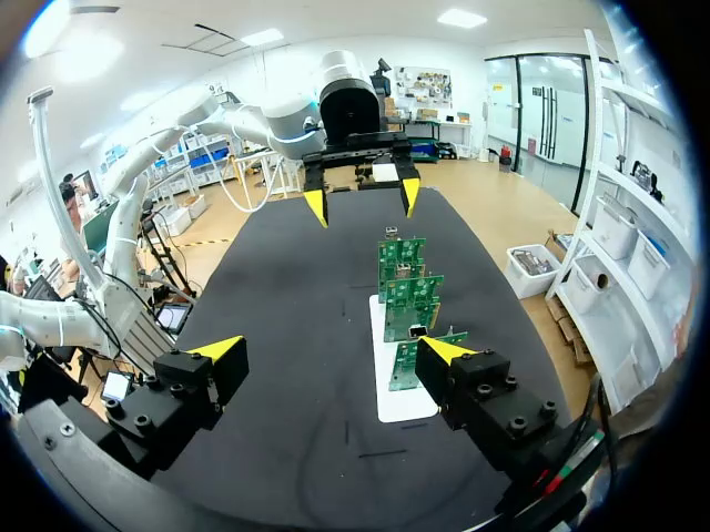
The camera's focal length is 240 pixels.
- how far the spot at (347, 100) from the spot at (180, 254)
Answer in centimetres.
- 258.8 centimetres
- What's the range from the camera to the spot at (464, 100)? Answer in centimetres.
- 317.3 centimetres
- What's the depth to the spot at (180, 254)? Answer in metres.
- 2.122 metres
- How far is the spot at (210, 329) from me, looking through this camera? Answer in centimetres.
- 39.0 centimetres
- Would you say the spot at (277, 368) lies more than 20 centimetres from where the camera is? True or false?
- True
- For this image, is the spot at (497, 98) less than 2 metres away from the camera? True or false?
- False
